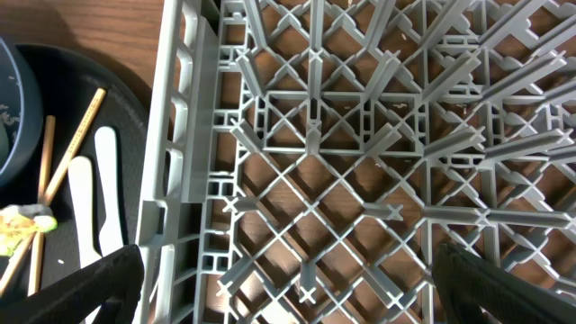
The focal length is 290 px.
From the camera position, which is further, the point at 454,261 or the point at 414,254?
the point at 414,254

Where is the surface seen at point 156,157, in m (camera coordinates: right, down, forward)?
(-0.086, -0.002, 0.193)

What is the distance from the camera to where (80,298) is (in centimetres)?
6.8

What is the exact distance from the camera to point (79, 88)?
12.21 inches

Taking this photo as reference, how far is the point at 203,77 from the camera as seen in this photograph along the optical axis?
25.7cm

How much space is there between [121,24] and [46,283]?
0.914ft

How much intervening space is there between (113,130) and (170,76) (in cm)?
13.6

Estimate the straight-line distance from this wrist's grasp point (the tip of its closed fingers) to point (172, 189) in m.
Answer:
0.159

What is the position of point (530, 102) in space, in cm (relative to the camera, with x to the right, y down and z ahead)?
(22.5, -5.4, 26.5)

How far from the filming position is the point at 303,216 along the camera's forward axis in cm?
27.6

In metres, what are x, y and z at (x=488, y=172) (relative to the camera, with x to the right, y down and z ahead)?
(0.179, 0.010, 0.256)

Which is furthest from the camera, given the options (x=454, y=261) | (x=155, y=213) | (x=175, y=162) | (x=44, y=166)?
(x=44, y=166)

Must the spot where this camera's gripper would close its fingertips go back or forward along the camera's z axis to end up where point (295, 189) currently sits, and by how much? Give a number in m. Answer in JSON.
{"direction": "forward", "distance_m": 0.171}

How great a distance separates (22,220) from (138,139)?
126 mm

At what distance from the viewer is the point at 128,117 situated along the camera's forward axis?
300mm

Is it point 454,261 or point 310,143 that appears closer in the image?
point 454,261

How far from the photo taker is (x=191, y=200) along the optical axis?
0.240 metres

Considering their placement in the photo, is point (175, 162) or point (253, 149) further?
point (253, 149)

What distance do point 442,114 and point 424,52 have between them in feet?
0.201

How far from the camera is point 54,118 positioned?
0.305 meters

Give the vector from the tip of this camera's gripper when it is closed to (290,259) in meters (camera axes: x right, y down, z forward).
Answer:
(0.005, 0.058, 0.179)

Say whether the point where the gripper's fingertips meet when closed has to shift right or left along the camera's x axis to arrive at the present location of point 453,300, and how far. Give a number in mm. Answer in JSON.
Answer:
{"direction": "right", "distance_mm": 48}

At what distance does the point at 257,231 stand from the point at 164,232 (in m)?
0.095

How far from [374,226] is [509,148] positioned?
0.406 ft

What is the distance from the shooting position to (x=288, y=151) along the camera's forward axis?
0.272 m

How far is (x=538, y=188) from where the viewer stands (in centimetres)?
26.3

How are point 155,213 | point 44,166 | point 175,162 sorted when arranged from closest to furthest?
point 155,213
point 175,162
point 44,166
